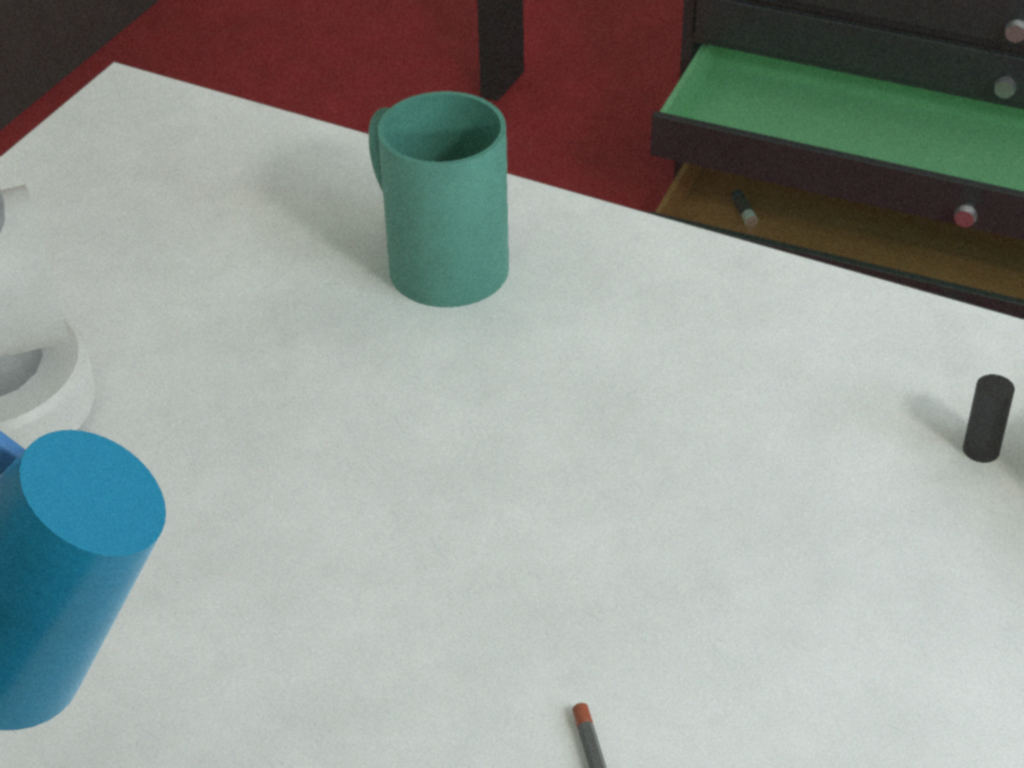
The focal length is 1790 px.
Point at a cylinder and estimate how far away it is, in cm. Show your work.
Location: (988, 418)
Opposite edges: (978, 461), (998, 375)
Span in pixels = sqrt((998 - 978)^2 + (461 - 375)^2) = 88 px
Real span ≈ 5.1 cm
Distance from the camera = focal length * real span / span in pixels = 1790 * 5.1 / 88 = 103.7 cm
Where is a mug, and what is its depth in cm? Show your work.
Location: (443, 199)
Opposite edges: (435, 92), (444, 306)
Span in pixels = sqrt((444 - 435)^2 + (306 - 92)^2) = 214 px
Real span ≈ 12.9 cm
Distance from the camera = focal length * real span / span in pixels = 1790 * 12.9 / 214 = 107.9 cm
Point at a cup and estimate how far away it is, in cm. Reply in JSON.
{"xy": [67, 564], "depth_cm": 61.0}
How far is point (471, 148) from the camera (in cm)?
110.1
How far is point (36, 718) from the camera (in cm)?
66.2
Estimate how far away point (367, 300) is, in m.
1.10
